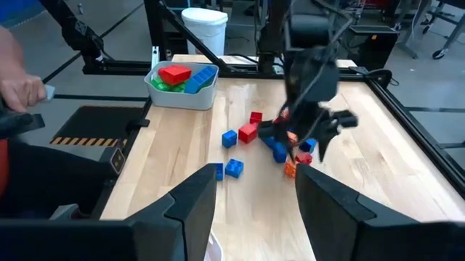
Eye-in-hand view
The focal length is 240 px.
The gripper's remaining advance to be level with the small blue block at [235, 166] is 351 millimeters.
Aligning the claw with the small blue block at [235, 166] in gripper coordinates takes 8 millimeters to the left and 192 millimeters down.
